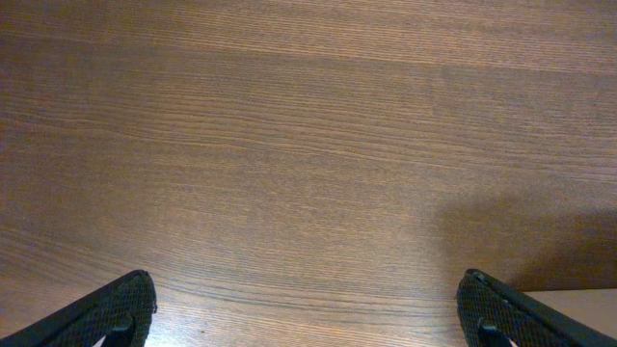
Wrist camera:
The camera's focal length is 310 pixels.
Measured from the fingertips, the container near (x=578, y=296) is 13.6 inches away.
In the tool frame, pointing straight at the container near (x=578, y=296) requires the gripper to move down.
